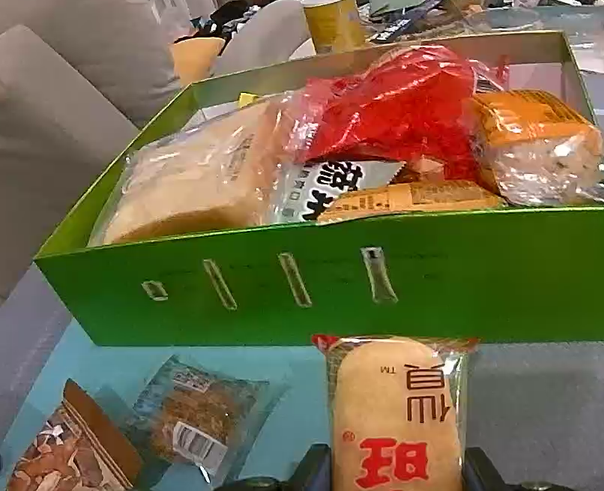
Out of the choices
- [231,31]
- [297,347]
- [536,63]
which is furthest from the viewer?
[231,31]

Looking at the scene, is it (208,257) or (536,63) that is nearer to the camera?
(208,257)

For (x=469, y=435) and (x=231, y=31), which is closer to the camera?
(x=469, y=435)

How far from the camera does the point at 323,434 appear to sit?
0.691 ft

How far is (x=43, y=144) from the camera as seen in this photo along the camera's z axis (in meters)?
0.494

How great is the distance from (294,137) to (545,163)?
12.4 cm

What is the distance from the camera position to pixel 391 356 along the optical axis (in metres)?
0.137

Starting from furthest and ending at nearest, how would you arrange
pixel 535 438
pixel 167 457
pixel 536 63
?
pixel 536 63 → pixel 167 457 → pixel 535 438

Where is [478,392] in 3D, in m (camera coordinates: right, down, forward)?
(0.068, 0.057, 0.203)

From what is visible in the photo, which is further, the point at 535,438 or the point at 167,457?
the point at 167,457

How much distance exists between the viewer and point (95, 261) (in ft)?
0.838

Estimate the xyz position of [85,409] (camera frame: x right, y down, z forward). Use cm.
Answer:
(-10.4, 7.2, 24.0)

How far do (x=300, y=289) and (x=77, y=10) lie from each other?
43.2cm

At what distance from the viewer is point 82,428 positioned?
235mm

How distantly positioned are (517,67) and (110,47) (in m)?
0.406

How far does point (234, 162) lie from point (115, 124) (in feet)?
1.207

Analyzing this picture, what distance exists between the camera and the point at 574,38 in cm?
66.1

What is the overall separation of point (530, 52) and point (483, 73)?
3.13 inches

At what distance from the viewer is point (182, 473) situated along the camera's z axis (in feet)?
0.712

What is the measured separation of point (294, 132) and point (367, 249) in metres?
0.086

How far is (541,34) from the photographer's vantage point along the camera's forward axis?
0.314 meters

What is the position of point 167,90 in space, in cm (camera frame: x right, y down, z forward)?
(-15.9, -18.2, 62.1)

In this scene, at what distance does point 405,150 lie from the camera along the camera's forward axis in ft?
0.914
